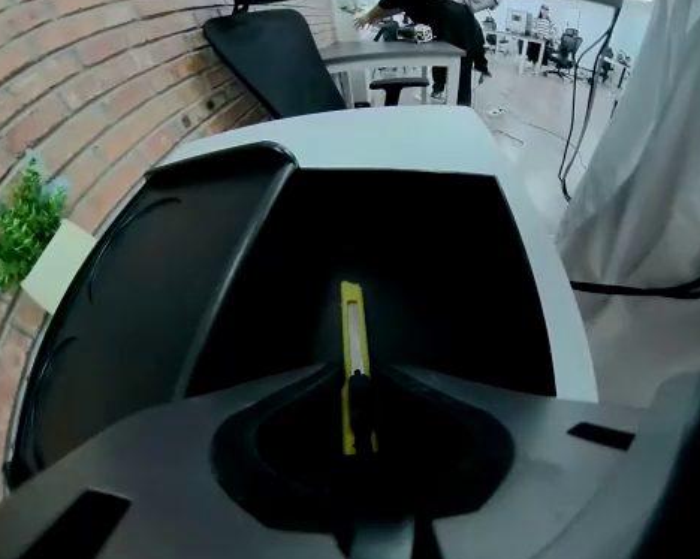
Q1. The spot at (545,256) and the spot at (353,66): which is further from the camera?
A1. The spot at (353,66).

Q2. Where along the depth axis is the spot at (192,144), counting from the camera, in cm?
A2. Around 40.0 centimeters.

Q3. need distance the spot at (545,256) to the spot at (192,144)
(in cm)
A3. Around 64.8 centimeters.

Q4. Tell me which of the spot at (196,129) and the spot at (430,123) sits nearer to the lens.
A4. The spot at (430,123).

